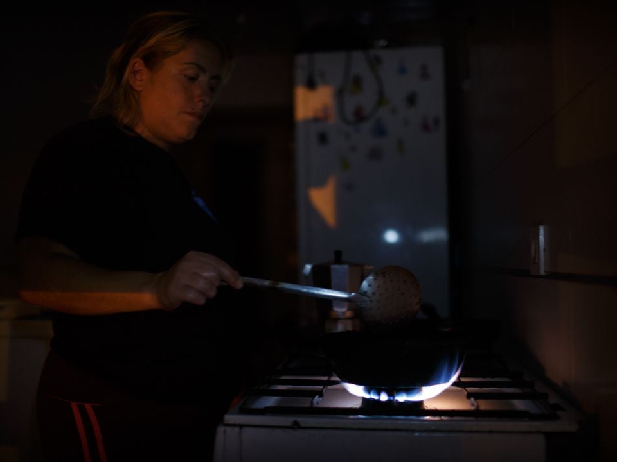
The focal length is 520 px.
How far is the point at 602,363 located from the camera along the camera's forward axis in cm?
68

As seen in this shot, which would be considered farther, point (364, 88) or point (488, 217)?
point (364, 88)

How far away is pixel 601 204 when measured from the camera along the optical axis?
2.19 feet

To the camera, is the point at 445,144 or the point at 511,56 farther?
the point at 445,144

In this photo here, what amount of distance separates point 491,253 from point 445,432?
90cm

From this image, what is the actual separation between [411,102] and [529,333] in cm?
128

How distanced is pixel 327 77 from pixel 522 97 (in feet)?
4.00

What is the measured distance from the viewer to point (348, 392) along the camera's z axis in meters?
0.86

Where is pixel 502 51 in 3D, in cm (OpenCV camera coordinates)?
(44, -41, 119)

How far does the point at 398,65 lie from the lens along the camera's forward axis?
6.91 feet

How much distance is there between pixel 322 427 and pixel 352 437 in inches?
1.6

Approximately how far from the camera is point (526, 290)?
3.47ft

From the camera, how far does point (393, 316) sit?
93cm

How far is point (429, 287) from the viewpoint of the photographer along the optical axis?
80.8 inches

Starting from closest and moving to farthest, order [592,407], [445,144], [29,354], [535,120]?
[592,407] → [535,120] → [29,354] → [445,144]

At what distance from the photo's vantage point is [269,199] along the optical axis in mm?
4525

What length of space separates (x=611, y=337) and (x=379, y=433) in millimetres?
311

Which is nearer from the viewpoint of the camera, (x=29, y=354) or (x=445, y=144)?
(x=29, y=354)

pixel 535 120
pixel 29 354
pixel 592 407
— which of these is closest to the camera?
pixel 592 407

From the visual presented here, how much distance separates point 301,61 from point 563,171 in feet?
4.99

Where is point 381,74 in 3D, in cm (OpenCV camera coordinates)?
(30, -64, 211)

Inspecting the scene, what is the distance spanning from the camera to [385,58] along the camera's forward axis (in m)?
2.11

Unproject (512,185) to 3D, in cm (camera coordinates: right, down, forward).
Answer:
(46, -10, 117)
